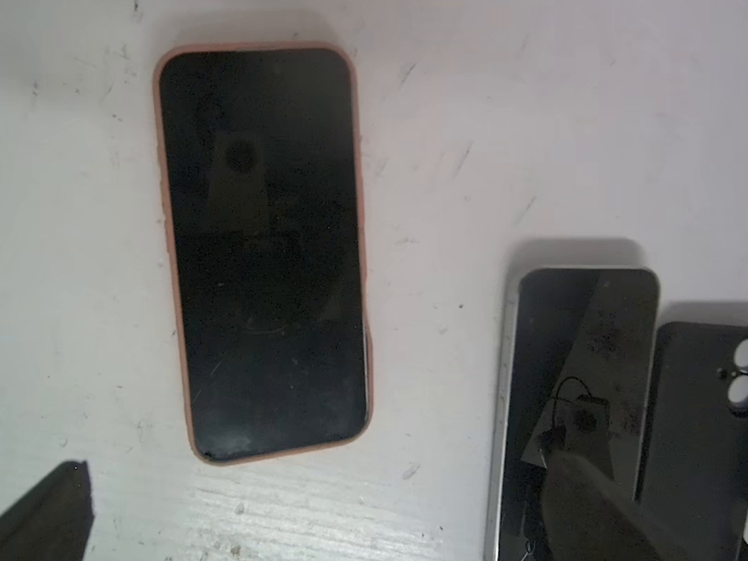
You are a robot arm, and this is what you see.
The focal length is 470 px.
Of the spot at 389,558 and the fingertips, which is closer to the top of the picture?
the fingertips
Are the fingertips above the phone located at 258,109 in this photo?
no
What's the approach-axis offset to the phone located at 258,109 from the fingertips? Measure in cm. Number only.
11.1
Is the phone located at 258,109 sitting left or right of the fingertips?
left
